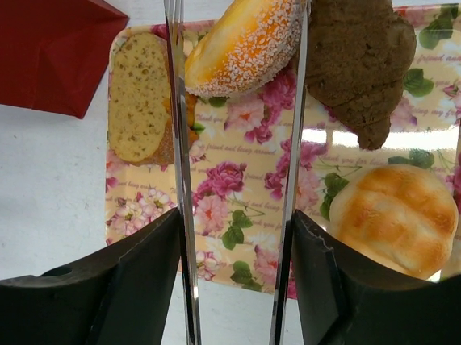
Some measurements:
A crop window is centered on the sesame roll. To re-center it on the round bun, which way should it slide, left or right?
right

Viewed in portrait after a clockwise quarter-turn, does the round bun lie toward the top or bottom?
bottom

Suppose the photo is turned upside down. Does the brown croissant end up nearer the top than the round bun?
no

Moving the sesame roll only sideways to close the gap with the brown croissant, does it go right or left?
right

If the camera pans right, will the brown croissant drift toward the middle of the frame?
yes

